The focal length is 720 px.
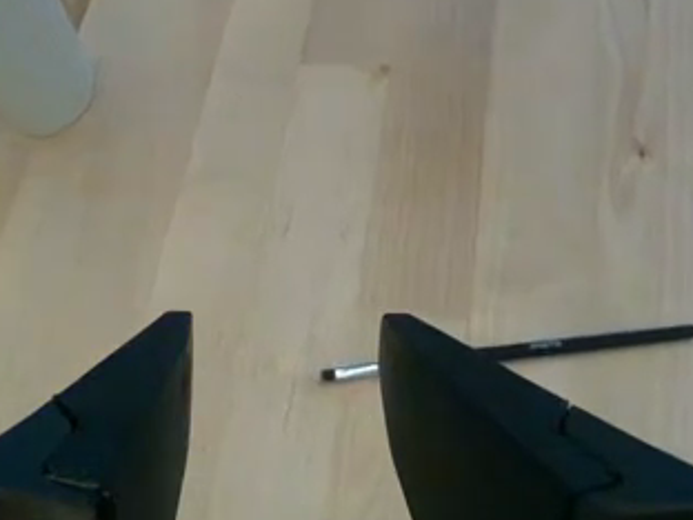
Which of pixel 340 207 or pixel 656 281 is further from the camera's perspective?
pixel 340 207

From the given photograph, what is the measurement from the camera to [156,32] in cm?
39.6

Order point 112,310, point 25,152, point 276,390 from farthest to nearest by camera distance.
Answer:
1. point 25,152
2. point 112,310
3. point 276,390

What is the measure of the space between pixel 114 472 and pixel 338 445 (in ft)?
0.783

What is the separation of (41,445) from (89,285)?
11.28 inches

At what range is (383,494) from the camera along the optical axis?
0.282 meters

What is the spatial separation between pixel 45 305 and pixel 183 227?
7.7 centimetres

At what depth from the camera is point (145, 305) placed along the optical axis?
1.065 ft

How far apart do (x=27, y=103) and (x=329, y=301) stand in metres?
0.184

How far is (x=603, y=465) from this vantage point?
68mm

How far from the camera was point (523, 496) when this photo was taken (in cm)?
7.0

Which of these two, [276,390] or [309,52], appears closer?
[276,390]

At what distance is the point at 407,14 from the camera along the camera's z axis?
0.379m

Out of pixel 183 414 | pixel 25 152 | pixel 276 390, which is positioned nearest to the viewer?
pixel 183 414

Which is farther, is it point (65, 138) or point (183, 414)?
point (65, 138)

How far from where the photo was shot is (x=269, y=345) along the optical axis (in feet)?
1.019

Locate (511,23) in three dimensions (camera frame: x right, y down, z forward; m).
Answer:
(0.080, -0.117, 0.368)

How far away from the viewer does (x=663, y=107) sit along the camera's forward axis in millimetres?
340

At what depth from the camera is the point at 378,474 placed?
0.937 ft

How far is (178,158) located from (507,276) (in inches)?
6.55

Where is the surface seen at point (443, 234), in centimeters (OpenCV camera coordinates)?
(4.0, -1.2, 32.5)

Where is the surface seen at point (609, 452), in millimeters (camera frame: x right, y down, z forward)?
(23, 17, 71)

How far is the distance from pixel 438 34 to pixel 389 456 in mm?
209
